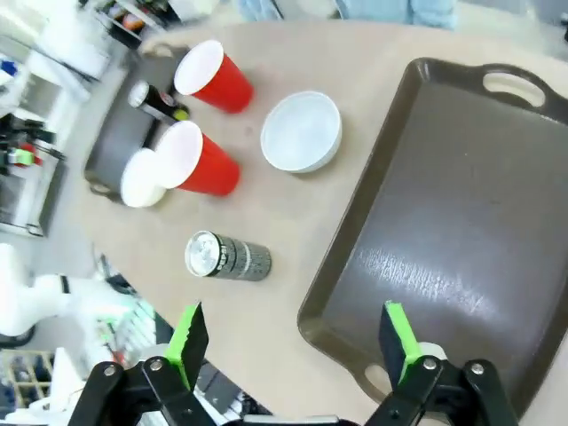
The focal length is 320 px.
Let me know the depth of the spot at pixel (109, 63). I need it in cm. 295.1 centimetres
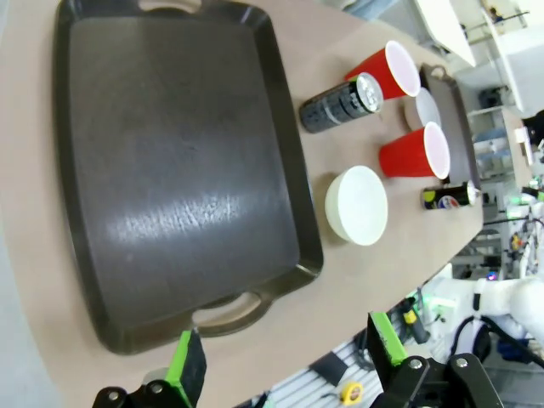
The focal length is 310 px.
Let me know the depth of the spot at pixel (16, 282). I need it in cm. 21.7 centimetres
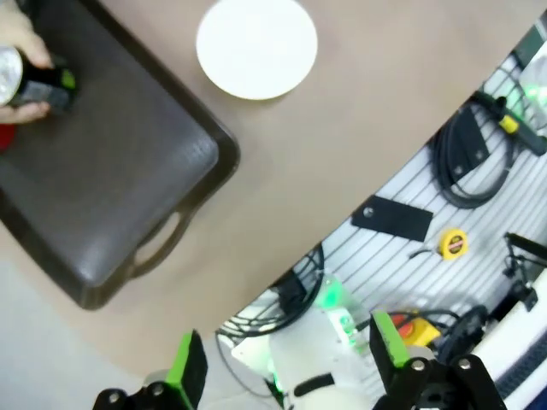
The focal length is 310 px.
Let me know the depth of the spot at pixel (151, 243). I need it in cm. 33.6 centimetres
